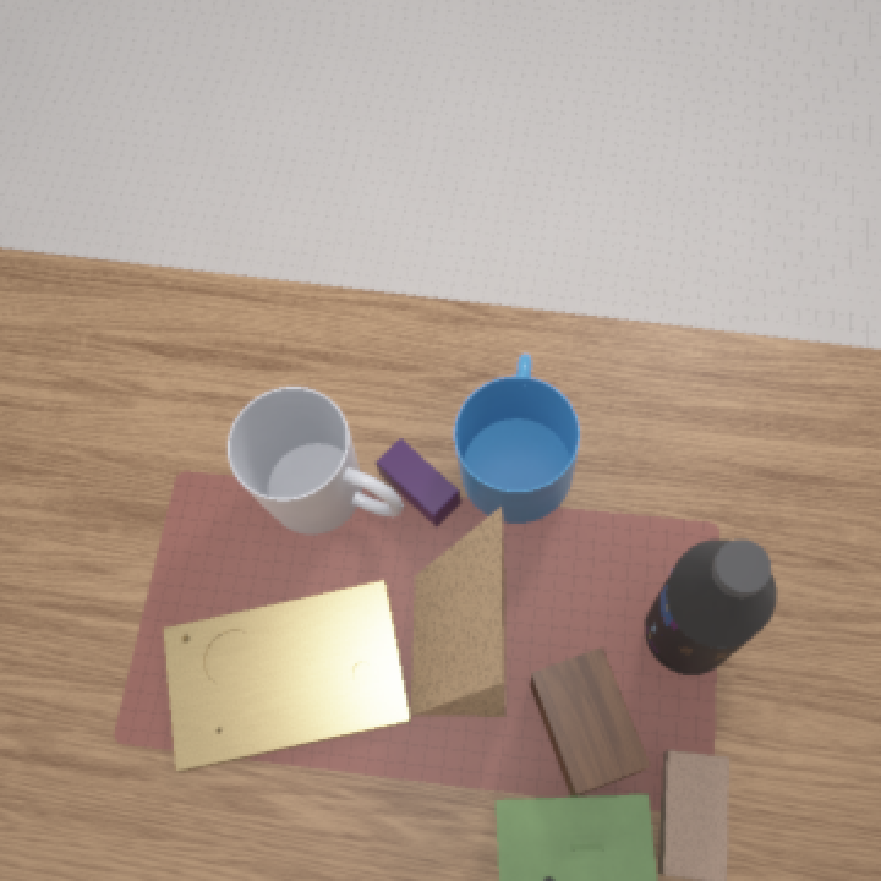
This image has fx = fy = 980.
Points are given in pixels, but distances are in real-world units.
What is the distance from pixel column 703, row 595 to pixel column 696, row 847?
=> Approximately 7.4 inches.
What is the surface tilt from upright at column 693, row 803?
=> Approximately 90 deg.
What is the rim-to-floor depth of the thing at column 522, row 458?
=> Approximately 2.9 inches.
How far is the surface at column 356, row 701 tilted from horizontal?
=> Approximately 0 deg.
